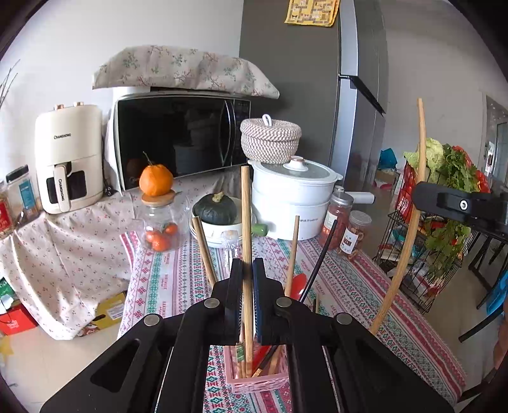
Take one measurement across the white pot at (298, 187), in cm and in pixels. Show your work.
Actual size ≈ 22.1 cm
Opposite edges: (294, 156), (301, 239)
Size in the image = √((301 - 294)² + (239 - 156)²) = 83 px
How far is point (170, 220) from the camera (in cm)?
50.0
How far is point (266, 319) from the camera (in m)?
0.074
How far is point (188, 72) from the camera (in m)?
0.407
